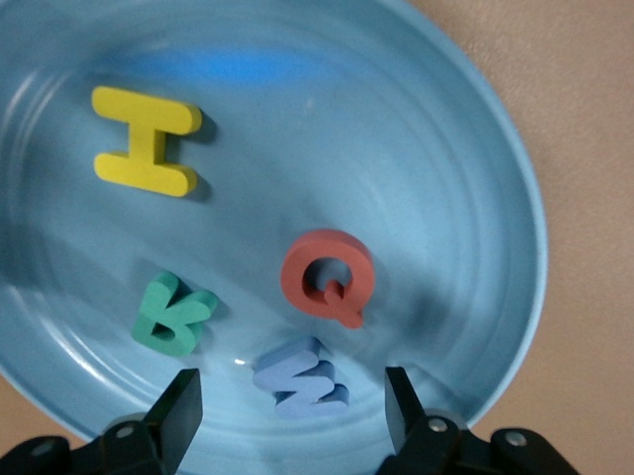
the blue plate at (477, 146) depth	107 millimetres
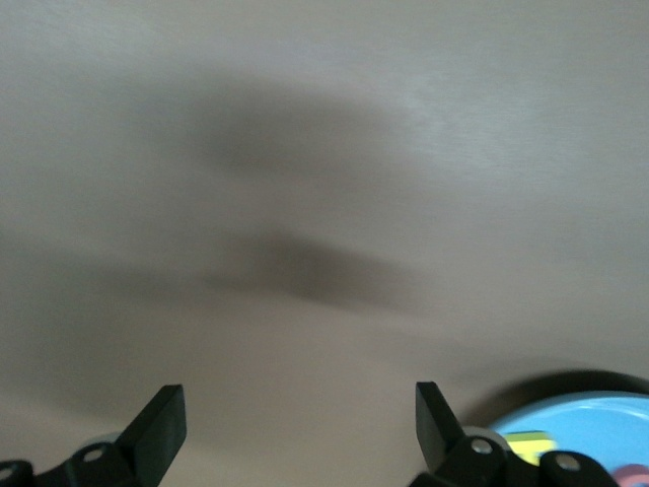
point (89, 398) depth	288 millimetres
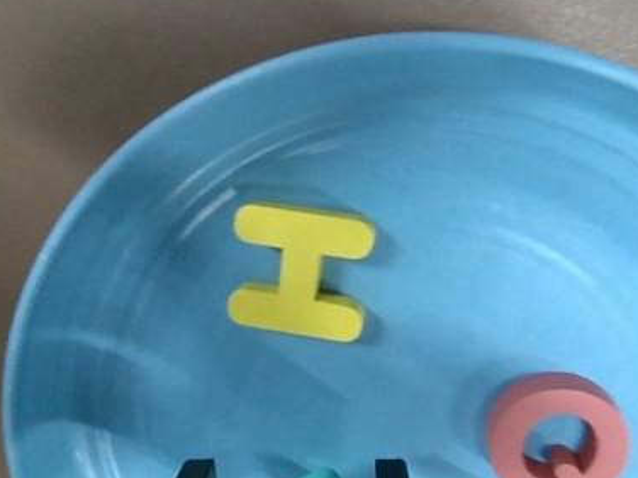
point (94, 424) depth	169 millimetres
